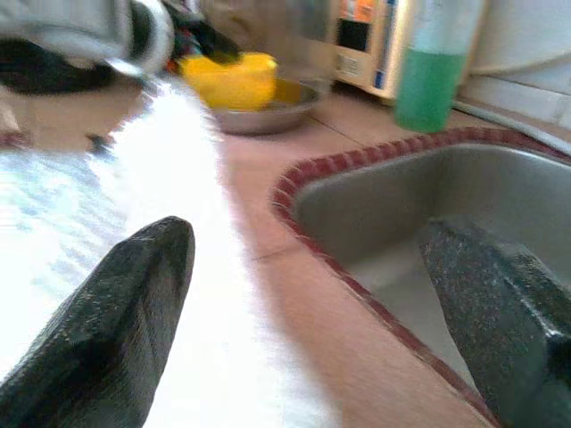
**When you look at this photo, can you tell me which of the two, point column 193, row 73 or point column 552, row 74, is positioned farther away from the camera that took it?
Options: point column 193, row 73 | point column 552, row 74**
point column 552, row 74

**Check whether the distance from the camera to point column 354, row 112 is below 100 cm.
Options: Yes | No**
Yes

**what's the real distance point column 7, row 107 to point column 354, row 112
Options: 14.9 cm | 24.8 cm | 41.3 cm**
41.3 cm

**closest to cam between point column 255, row 262 and point column 402, row 79?
Options: point column 255, row 262 | point column 402, row 79**
point column 255, row 262

**Judging by depth only, is point column 7, row 107 nearer to the viewer than point column 460, row 46?
Options: Yes | No**
No

